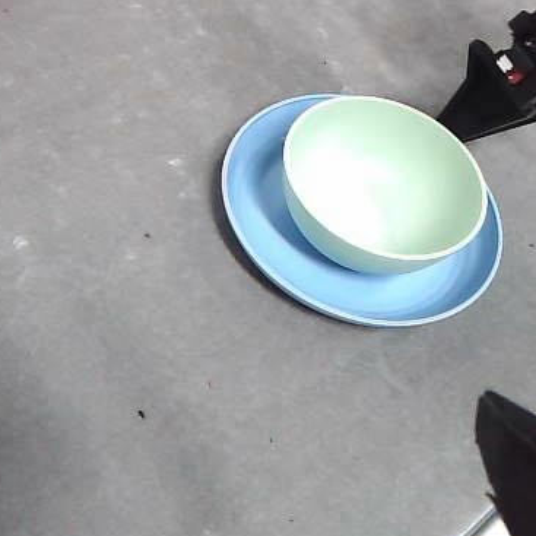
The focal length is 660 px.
[request] Planning a pinch grasp: is the green bowl narrower than the 30 cm finger gap? Answer yes or no.
[reply] Yes.
[request] camera to the blue plate distance pls
[reply] About 44.4 cm.
